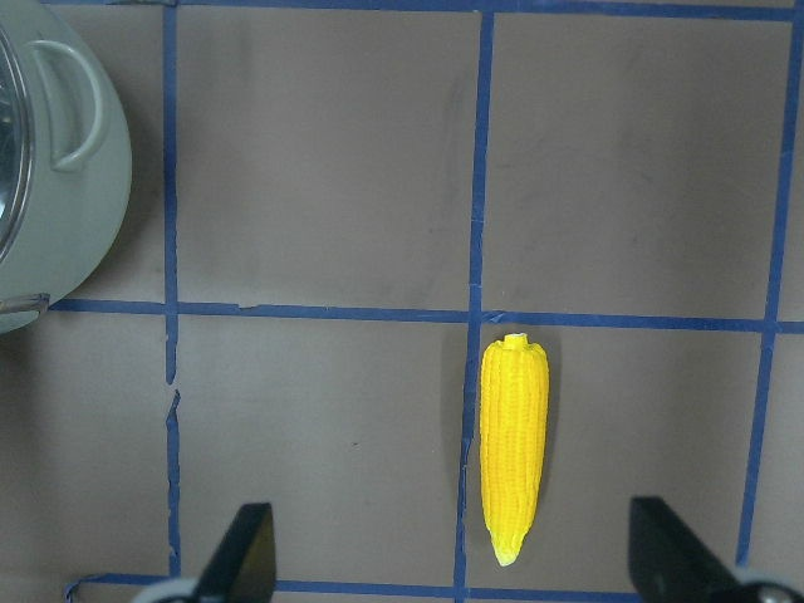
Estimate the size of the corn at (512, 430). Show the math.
Actual size: about 18.5 cm
Opposite edges: (508, 564), (516, 335)
Apparent size = sqrt((516 - 508)^2 + (564 - 335)^2) = 229 px
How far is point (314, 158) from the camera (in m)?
0.451
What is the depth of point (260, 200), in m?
0.456
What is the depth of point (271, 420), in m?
0.477
